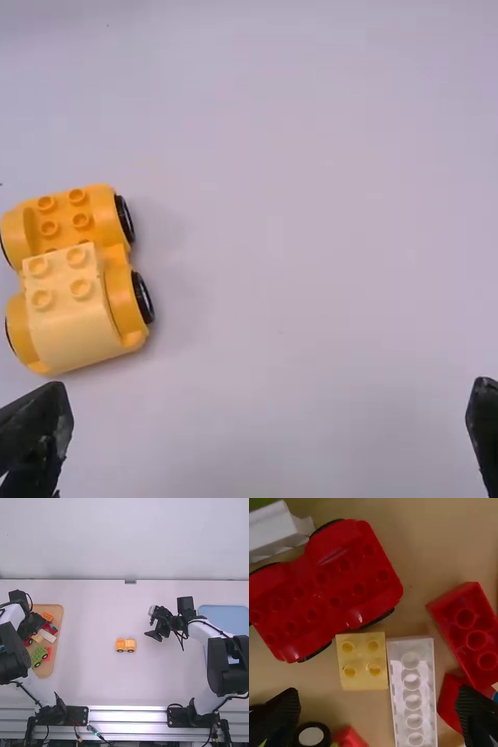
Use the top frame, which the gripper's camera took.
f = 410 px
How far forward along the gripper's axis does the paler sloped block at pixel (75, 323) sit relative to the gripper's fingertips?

Approximately 70mm.

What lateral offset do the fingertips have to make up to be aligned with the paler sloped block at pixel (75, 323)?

It's 82mm to the left.

